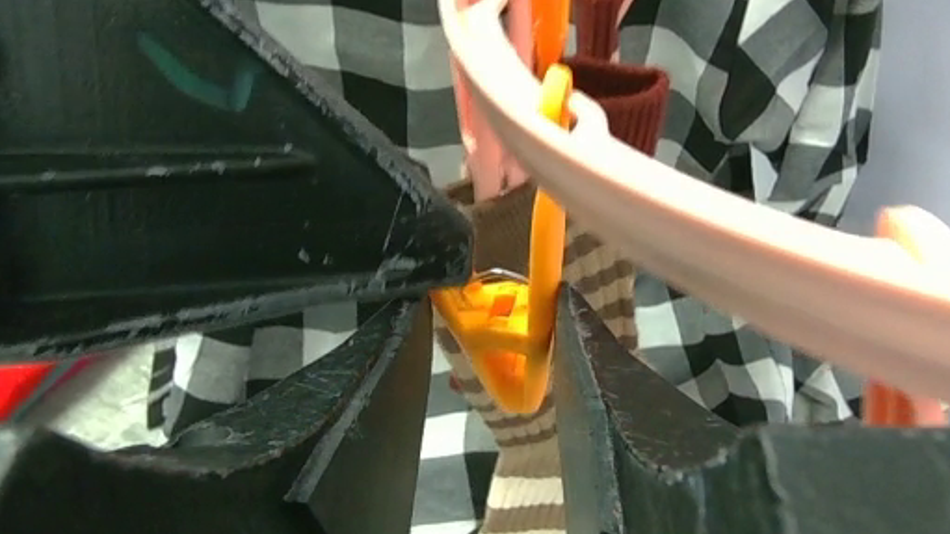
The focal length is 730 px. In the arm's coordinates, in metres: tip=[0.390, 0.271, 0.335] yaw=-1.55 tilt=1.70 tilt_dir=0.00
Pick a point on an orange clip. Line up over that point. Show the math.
Orange clip: pixel (499, 317)
Going straight down, the gripper lands at: (489, 309)
Gap right in the image ≈ 0.001 m
Gap up in the image ≈ -0.001 m
Image right, in the arm's axes = (cos(yaw), sin(yaw)) = (cos(-1.55), sin(-1.55)) = (0.021, -1.000)
Image up, in the arm's axes = (-sin(yaw), cos(yaw)) = (1.000, 0.021)
Move = gap right * image right + gap up * image up = 0.001 * (0.021, -1.000) + (-0.001) * (1.000, 0.021) = (-0.001, -0.001) m
New position = tip + move = (0.390, 0.271) + (-0.001, -0.001) = (0.389, 0.270) m
Distance to move = sqrt((-0.001)^2 + (-0.001)^2) = 0.001 m
Already lined up (within 0.02 m)? 0.001 < 0.02, so yes
